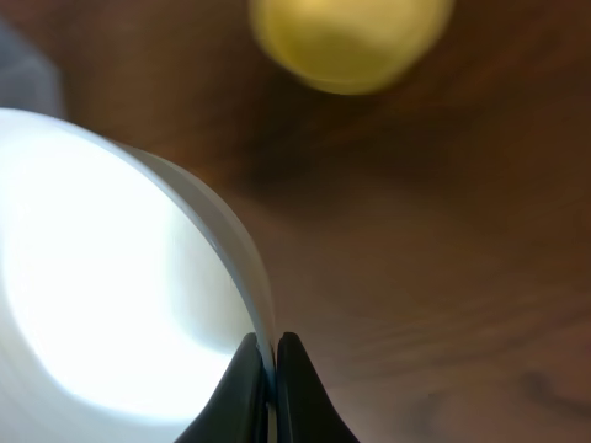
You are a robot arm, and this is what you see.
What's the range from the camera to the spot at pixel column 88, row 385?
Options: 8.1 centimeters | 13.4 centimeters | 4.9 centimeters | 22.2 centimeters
13.4 centimeters
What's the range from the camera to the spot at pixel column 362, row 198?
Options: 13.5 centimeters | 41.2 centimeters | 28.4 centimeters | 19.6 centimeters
28.4 centimeters
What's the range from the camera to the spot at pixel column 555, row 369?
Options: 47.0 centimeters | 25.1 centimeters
25.1 centimeters
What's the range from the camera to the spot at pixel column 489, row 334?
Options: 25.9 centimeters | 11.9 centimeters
25.9 centimeters
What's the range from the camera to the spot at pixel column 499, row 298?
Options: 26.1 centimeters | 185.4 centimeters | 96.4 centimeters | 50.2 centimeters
26.1 centimeters
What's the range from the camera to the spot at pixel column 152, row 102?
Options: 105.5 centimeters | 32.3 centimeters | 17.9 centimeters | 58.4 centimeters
32.3 centimeters
